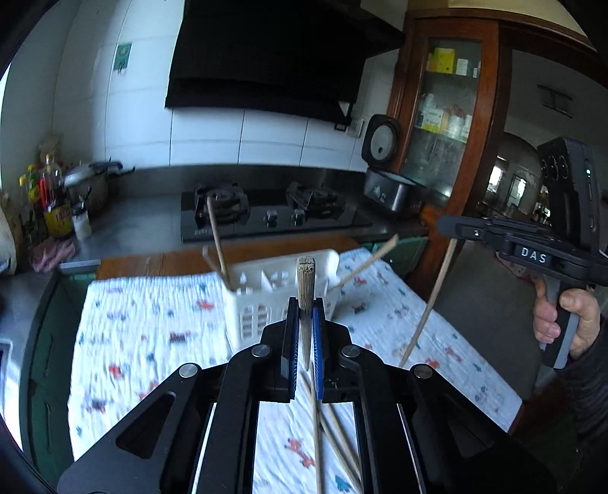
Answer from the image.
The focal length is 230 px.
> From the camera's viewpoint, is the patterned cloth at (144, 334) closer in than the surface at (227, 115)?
yes
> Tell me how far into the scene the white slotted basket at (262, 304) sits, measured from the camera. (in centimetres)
30.5
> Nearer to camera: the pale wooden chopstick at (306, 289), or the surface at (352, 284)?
pale wooden chopstick at (306, 289)
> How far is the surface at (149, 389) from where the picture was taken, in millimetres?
243
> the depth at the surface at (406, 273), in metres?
1.159
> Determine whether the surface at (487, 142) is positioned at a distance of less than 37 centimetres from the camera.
no
